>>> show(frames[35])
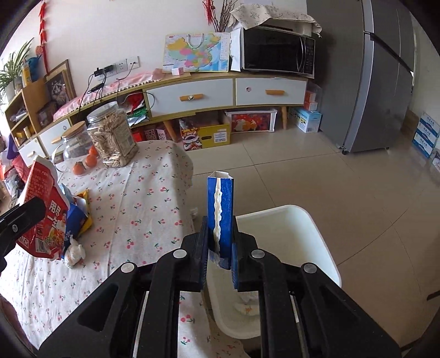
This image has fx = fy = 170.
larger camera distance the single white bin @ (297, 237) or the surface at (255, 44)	surface at (255, 44)
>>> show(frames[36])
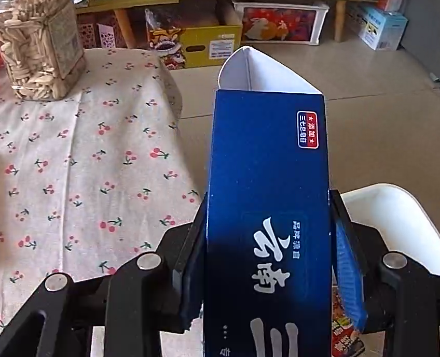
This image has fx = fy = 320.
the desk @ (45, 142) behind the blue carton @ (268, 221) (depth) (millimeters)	197
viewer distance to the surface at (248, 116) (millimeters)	110
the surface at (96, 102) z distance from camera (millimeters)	339
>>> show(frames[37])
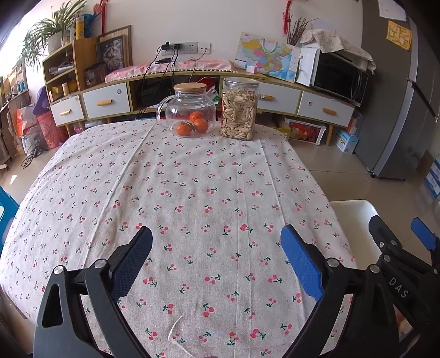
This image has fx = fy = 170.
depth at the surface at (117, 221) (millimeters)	233
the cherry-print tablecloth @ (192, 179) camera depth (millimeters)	315
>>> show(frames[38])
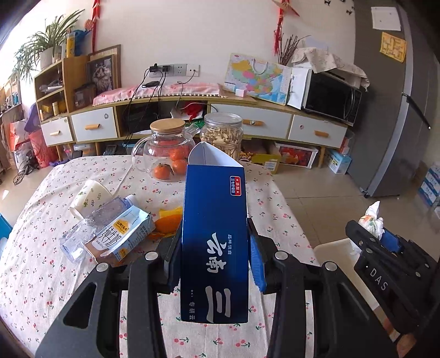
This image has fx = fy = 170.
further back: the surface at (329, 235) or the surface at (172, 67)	surface at (172, 67)
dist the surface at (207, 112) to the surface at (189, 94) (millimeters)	143
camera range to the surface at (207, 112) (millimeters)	858
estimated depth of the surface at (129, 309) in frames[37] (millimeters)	143
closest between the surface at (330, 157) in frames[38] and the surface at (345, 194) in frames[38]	surface at (345, 194) in frames[38]
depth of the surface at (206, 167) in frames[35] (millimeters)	855
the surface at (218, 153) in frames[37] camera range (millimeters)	377
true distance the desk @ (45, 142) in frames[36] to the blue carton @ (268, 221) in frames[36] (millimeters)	284
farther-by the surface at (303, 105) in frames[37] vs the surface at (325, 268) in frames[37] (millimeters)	826
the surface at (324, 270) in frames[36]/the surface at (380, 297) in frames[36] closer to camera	surface at (380, 297) in frames[36]
